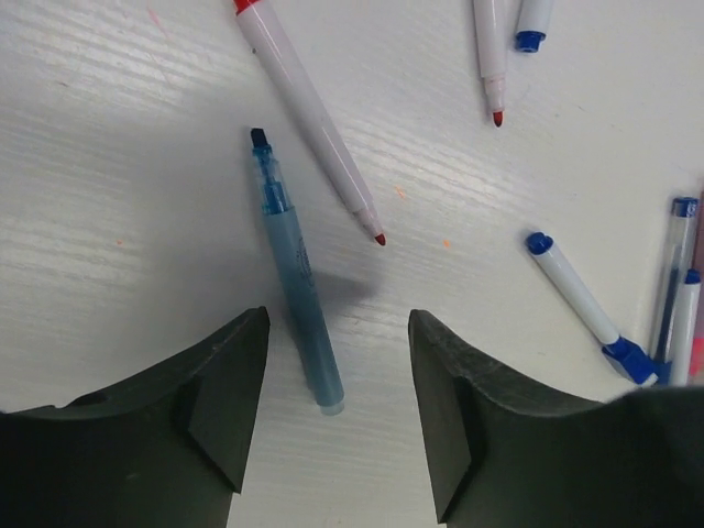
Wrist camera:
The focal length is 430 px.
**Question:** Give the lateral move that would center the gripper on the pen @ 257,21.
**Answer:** left 2.2 centimetres

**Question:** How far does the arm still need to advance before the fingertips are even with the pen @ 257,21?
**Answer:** ~5.3 centimetres

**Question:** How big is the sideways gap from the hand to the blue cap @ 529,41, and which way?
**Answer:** right 6.6 centimetres

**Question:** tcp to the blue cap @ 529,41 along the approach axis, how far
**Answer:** ~7.1 centimetres

